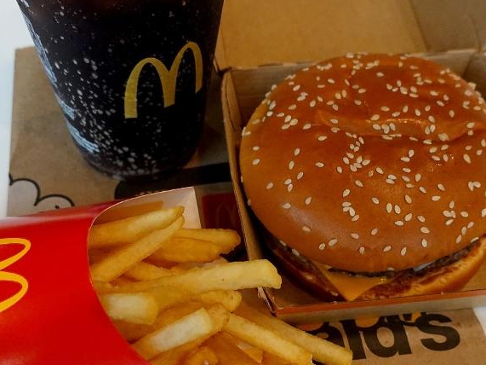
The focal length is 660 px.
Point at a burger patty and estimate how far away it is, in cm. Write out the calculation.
Position in the image: (380, 290)
Opposite edges: (288, 271), (481, 245)
Size in the image = sqrt((481 - 288)**2 + (271 - 245)**2) = 195 px
Real size ~ 8.1 cm
Distance from the camera = focal length * real size / size in the image = 660 * 8.1 / 195 = 27.4 cm
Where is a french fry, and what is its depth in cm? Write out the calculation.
Position in the image: (214, 280)
Opposite edges: (116, 287), (277, 273)
Size in the image = sqrt((277 - 116)**2 + (287 - 273)**2) = 162 px
Real size ~ 5.3 cm
Distance from the camera = focal length * real size / size in the image = 660 * 5.3 / 162 = 21.6 cm
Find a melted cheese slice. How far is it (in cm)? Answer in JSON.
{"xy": [371, 281], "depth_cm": 27.1}
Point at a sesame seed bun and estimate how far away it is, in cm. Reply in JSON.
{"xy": [374, 163], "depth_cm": 26.3}
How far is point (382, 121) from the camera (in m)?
0.278
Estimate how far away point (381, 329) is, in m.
0.273
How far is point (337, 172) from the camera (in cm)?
26.1
